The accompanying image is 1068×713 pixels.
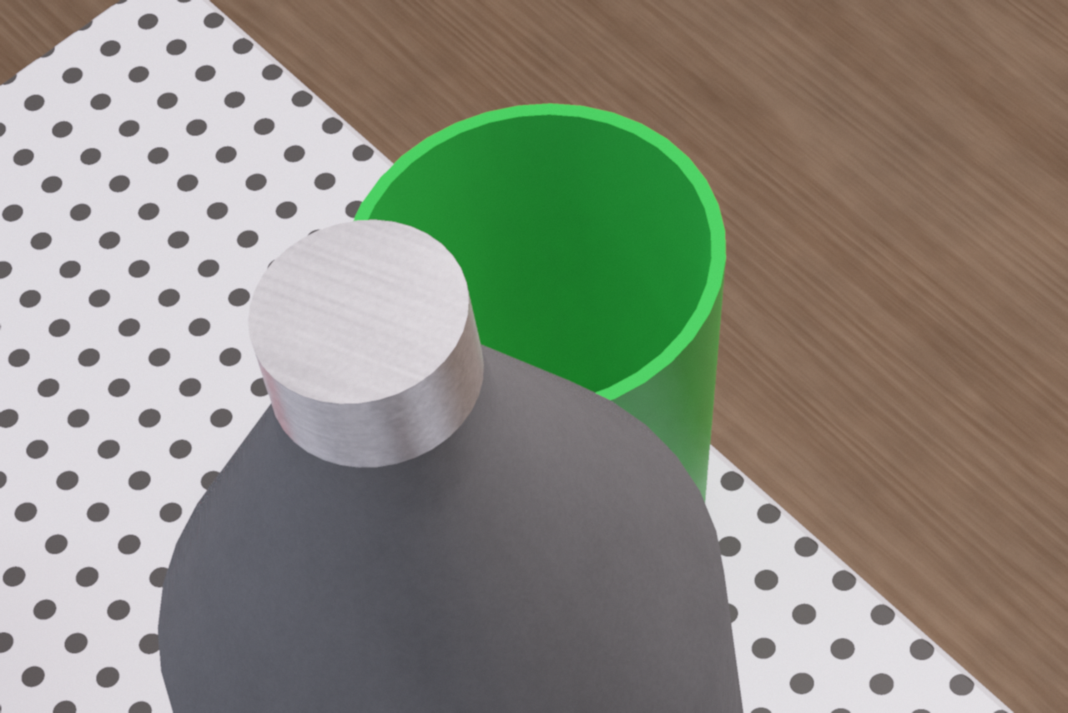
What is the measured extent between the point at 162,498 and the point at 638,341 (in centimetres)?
12.5

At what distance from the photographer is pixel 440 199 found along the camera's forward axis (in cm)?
73.9

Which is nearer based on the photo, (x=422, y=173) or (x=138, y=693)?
(x=422, y=173)

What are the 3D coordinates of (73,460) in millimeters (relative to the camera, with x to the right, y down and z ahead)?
(-113, 25, 820)

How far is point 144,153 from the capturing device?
87.2cm

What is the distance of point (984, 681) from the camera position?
176.5cm

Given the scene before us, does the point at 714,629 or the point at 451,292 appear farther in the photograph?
the point at 714,629

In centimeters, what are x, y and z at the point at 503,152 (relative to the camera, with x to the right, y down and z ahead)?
(-0.7, -4.5, 73.8)

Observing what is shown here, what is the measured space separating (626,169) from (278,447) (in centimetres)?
27.5

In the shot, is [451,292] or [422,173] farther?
[422,173]

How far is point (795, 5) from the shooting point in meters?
2.037

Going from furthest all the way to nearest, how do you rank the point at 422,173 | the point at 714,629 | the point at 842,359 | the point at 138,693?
the point at 842,359 > the point at 138,693 > the point at 422,173 > the point at 714,629

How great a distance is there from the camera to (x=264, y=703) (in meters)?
0.488

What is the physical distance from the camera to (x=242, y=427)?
820 mm

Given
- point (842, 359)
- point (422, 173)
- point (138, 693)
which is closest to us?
point (422, 173)

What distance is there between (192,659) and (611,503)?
6.8 centimetres

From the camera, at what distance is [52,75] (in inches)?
35.04

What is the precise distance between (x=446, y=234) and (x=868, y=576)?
1090 millimetres

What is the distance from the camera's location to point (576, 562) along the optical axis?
18.91 inches

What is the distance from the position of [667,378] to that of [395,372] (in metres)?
0.254

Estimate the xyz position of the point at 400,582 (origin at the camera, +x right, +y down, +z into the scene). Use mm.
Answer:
(-19, 32, 468)

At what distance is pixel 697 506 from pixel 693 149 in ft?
4.849

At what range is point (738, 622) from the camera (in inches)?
30.44
